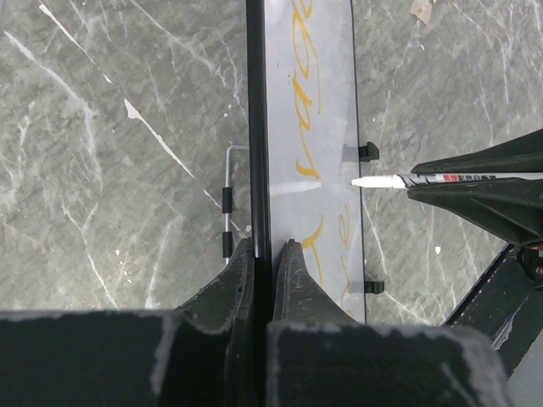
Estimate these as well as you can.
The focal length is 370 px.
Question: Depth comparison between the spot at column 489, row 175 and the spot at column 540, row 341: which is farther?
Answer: The spot at column 540, row 341.

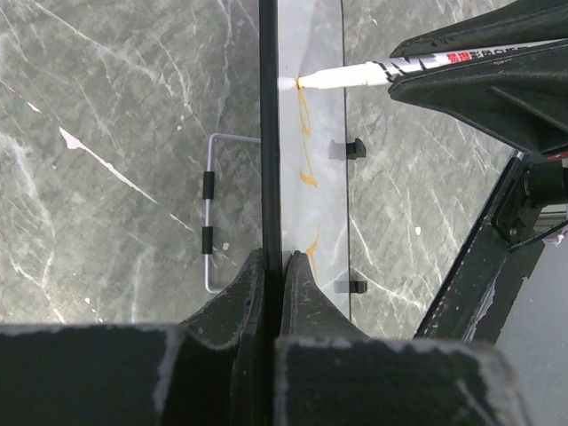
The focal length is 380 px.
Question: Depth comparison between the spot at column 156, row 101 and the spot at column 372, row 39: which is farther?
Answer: The spot at column 372, row 39.

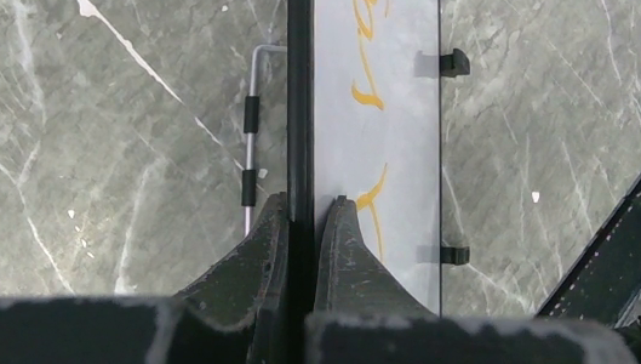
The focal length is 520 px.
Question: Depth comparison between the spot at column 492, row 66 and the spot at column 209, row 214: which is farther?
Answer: The spot at column 492, row 66.

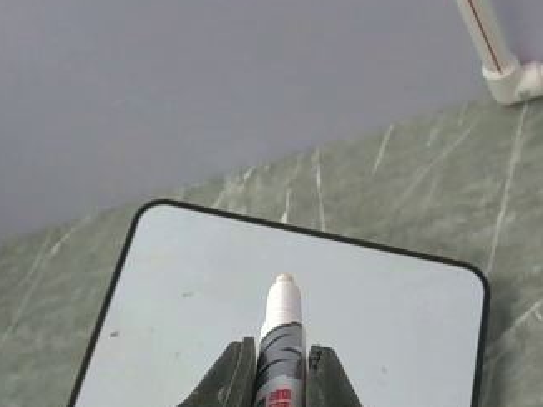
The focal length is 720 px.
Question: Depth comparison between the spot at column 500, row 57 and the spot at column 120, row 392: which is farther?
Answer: The spot at column 500, row 57.

